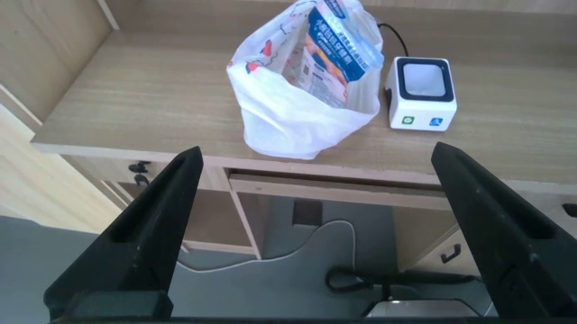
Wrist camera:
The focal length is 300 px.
Quick one: depth of the scanner at (423, 90) (inches)? Digits only. -> 18.8
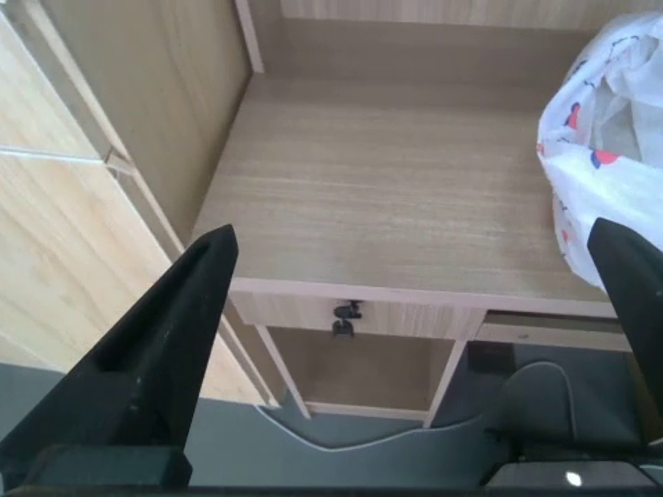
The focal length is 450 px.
Quick one: depth of the spot at pixel (616, 392) (inches)? Digits only. -> 40.8
